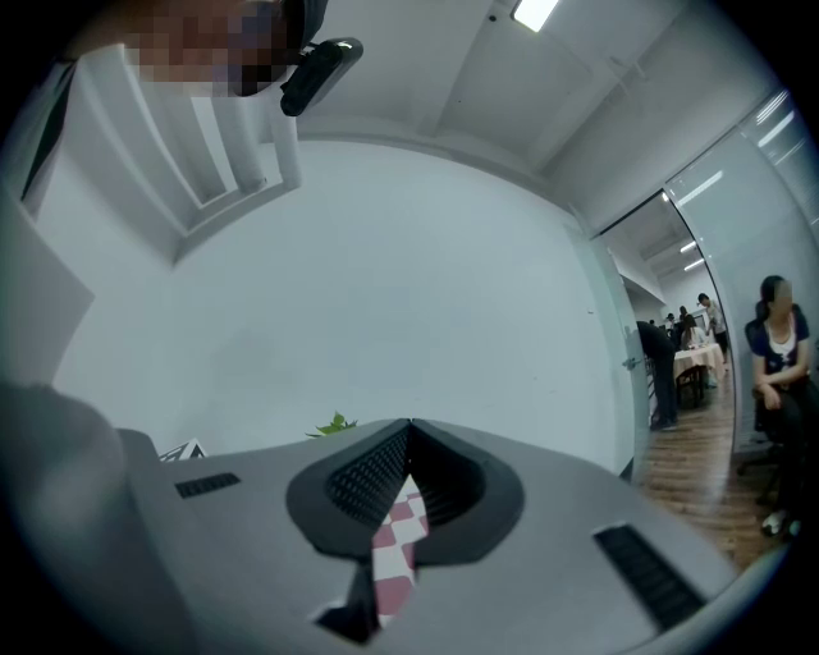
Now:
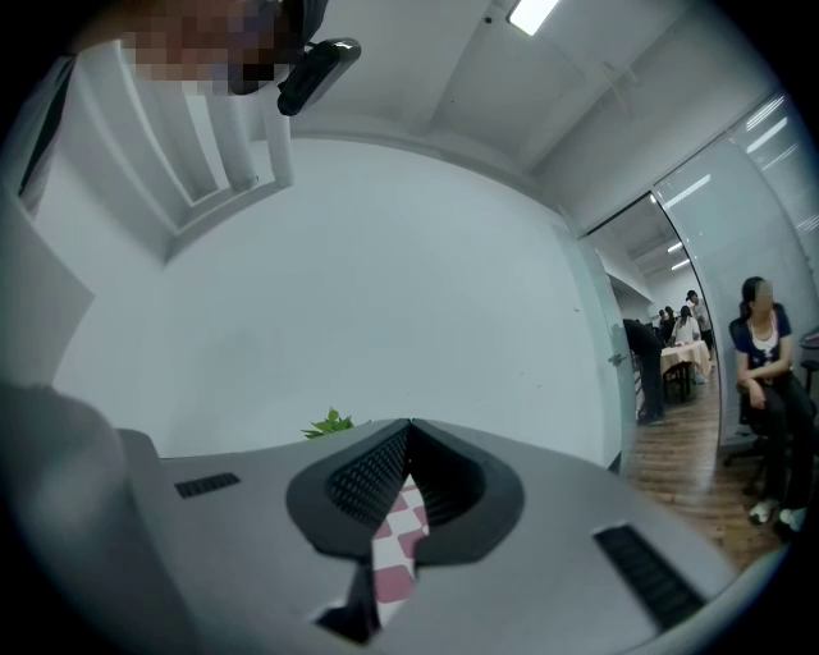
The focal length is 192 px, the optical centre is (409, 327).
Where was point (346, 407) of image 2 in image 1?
[352, 413]
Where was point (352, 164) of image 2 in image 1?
[360, 165]
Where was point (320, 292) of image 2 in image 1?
[328, 294]
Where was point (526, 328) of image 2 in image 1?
[539, 331]
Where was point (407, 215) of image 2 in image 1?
[416, 216]
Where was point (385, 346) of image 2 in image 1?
[394, 349]
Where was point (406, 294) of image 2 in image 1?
[415, 296]
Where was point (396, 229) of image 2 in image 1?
[405, 230]
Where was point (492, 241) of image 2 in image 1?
[503, 241]
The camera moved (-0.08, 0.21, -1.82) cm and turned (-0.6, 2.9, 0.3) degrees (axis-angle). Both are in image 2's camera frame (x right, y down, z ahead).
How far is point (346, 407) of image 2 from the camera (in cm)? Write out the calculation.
Same point in image 1: (352, 413)
Lens distortion: small
Without the rotation = (352, 413) rotated by (0.6, -2.9, -0.3) degrees = (342, 412)
Disparity in y = 412 - 407 = 5 px, too small to triangulate
Estimated depth ≈ 53.7 cm
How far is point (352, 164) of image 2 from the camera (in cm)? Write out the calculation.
Same point in image 1: (360, 165)
Lens distortion: too large to triangulate
Estimated depth ≈ 79.9 cm
